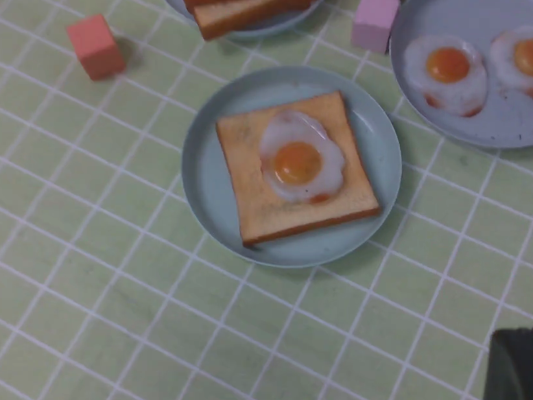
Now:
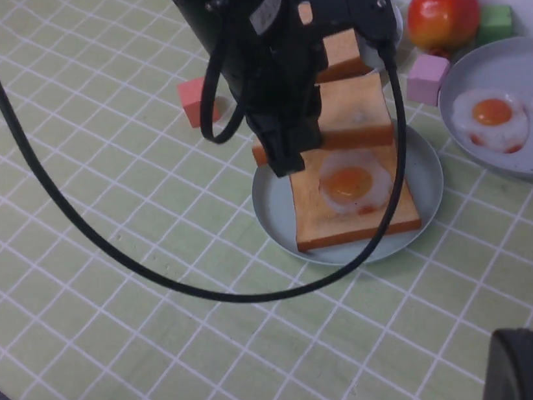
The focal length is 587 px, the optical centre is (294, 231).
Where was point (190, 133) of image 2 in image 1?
[90, 90]
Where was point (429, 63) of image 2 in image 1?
[378, 4]
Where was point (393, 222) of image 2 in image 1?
[351, 212]
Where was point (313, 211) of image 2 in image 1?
[257, 199]
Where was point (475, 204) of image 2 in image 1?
[434, 181]
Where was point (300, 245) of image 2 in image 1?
[246, 241]
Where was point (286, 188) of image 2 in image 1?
[222, 167]
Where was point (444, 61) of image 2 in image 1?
[395, 0]
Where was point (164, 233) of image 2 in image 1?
[78, 228]
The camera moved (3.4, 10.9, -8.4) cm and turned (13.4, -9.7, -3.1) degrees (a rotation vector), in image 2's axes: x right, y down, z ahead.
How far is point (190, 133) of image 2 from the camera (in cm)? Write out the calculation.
Match in image 1: (90, 90)
Lens distortion: small
With the camera's turn undone = (90, 90) rotated by (-13.4, 9.7, 3.1) degrees = (204, 226)
Shift in y = 226 - 133 = 93 px
Pixels from centre = 226 - 231 = -5 px
Depth = (focal length * move down - pixels from centre * move ahead) / shift = (587 * 10.9 - (-5) * (-8.4)) / 93 = (6398.3 - 42) / 93 = 6356.3 / 93 = 68.3 cm
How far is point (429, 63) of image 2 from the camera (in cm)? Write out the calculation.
Match in image 1: (378, 4)
Lens distortion: small
With the camera's turn undone = (378, 4) rotated by (-13.4, 9.7, 3.1) degrees = (483, 153)
Shift in y = 153 - 63 = 90 px
Pixels from centre = 153 - 231 = -78 px
Depth = (focal length * move down - pixels from centre * move ahead) / shift = (587 * 10.9 - (-78) * (-8.4)) / 90 = (6398.3 - 655.2) / 90 = 5743.1 / 90 = 63.8 cm
